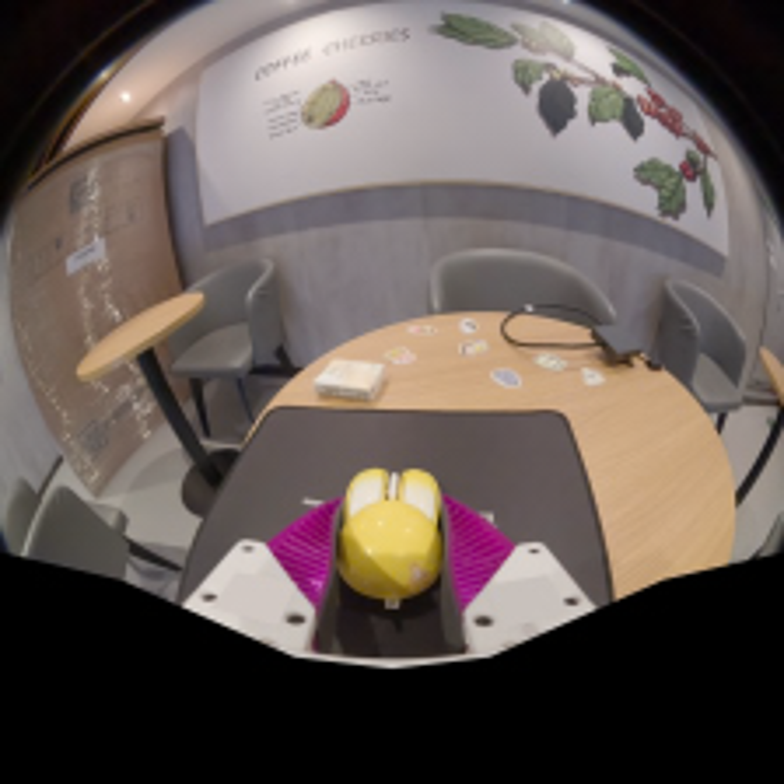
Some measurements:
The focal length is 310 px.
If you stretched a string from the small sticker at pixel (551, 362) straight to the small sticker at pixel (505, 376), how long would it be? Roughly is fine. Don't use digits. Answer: eight centimetres
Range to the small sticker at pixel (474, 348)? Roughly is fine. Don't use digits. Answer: thirty-nine centimetres
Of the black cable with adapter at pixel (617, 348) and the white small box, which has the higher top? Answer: the black cable with adapter
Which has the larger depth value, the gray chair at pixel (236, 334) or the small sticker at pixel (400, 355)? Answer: the gray chair
